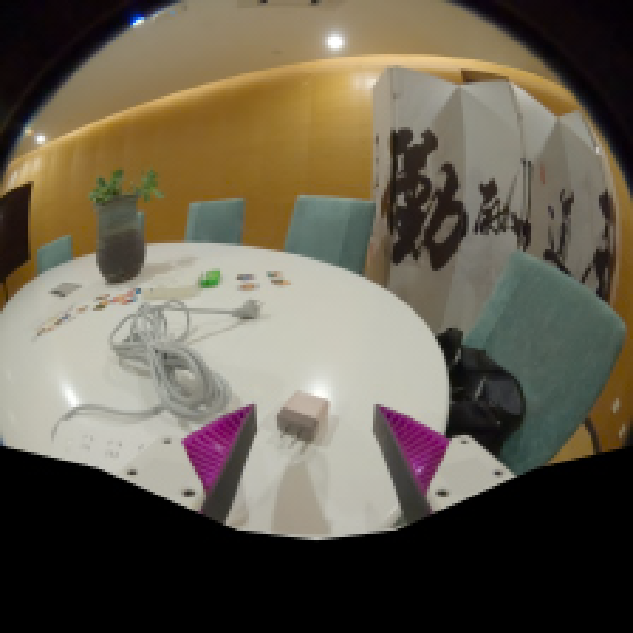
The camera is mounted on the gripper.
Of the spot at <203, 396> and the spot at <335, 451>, the spot at <335, 451> is lower.
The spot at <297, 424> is 0.7 inches above the table.
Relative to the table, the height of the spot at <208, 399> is 1.3 inches.
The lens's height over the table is 8.5 inches.
